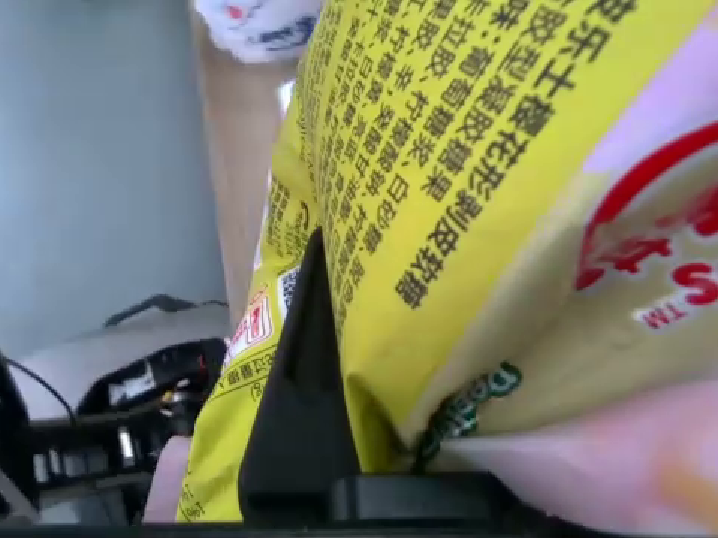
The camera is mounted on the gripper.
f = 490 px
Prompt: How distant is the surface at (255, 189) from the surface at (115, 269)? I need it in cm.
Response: 87.2

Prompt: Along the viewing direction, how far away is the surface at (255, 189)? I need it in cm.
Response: 43.3

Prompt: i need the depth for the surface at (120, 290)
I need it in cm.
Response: 112.1

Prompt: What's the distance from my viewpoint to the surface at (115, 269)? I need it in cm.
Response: 114.5

